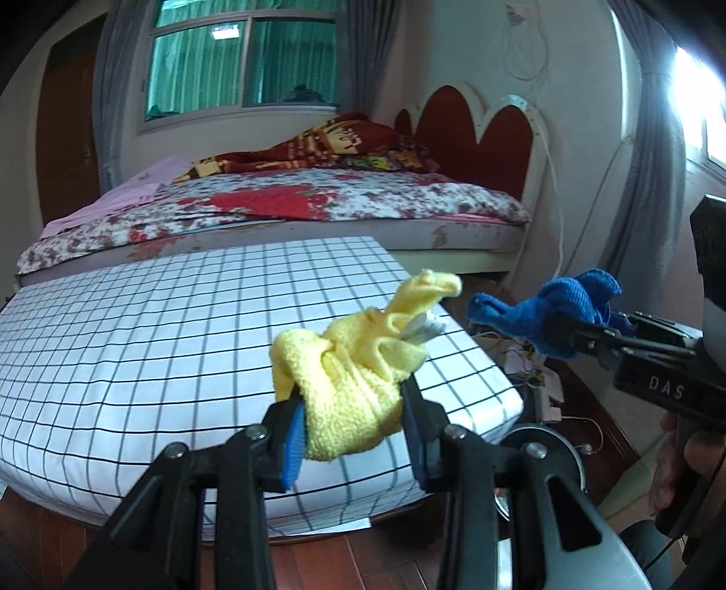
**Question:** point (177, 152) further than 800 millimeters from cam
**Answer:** Yes.

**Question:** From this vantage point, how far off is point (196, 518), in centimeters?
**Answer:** 4.9

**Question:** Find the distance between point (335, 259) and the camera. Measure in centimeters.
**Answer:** 54.2

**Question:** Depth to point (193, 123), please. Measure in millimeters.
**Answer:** 1416

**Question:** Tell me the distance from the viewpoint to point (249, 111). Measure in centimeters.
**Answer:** 152.9

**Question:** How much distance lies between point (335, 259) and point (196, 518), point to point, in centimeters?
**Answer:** 51.7

